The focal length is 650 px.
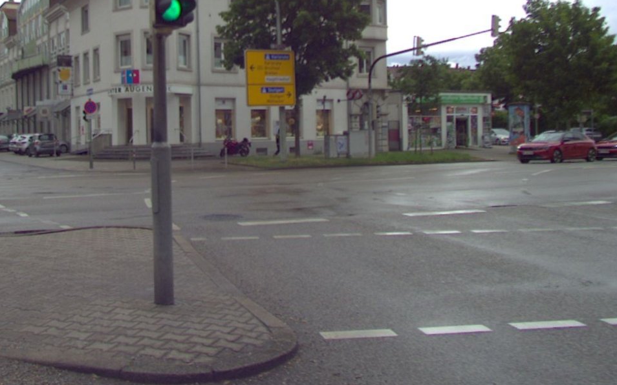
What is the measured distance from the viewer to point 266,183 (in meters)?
19.6

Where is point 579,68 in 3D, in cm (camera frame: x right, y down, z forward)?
(1637, -761, 4319)

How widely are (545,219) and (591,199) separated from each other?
11.3ft

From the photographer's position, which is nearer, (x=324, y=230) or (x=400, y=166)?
(x=324, y=230)

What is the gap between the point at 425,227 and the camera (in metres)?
10.3

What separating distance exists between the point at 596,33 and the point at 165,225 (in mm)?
40640

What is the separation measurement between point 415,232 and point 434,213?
2339 millimetres

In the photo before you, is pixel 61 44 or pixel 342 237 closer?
pixel 342 237

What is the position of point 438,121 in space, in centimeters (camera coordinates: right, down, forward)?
(958, -531, 5155)

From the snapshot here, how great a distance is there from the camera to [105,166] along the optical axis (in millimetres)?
31679

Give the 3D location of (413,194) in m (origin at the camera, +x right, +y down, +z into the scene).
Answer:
(2.29, 0.02, 15.33)

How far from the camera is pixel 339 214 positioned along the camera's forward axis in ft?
38.4

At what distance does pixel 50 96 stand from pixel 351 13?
108 ft

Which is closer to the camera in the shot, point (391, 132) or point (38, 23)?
point (391, 132)

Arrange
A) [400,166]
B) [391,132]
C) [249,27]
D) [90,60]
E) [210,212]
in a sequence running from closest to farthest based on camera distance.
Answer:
[210,212] → [249,27] → [400,166] → [90,60] → [391,132]

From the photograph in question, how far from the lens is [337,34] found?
29359mm

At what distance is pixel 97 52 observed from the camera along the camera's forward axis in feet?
130

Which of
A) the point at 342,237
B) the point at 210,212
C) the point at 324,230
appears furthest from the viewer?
the point at 210,212

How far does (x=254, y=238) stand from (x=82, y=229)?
2846 millimetres

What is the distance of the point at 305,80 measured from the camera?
30541 millimetres

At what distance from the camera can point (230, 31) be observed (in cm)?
3128

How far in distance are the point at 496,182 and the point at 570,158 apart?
14400 millimetres

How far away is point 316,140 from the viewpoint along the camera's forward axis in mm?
42160
